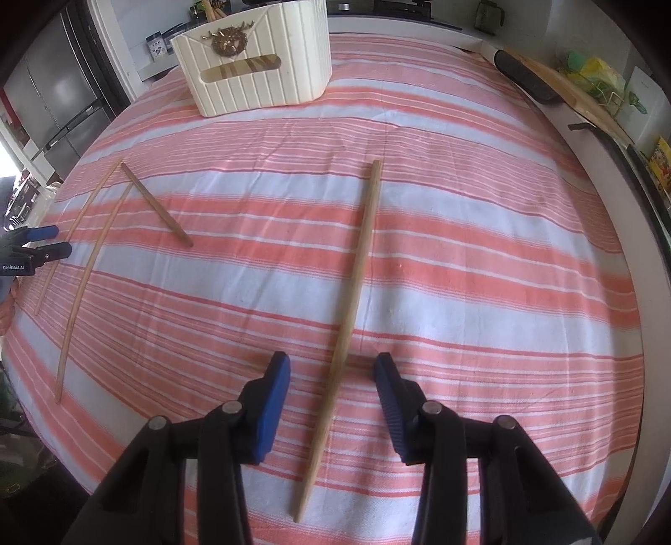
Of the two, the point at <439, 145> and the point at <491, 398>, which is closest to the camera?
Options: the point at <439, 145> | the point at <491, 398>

the point at <491, 398>

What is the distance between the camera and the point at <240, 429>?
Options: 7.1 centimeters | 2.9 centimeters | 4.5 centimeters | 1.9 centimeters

7.1 centimeters

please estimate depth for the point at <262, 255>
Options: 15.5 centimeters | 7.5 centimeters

15.5 centimeters

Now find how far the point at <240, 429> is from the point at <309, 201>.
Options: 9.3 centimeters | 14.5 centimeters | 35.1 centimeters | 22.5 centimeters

14.5 centimeters

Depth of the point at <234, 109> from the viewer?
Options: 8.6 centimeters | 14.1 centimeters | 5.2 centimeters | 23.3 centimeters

23.3 centimeters

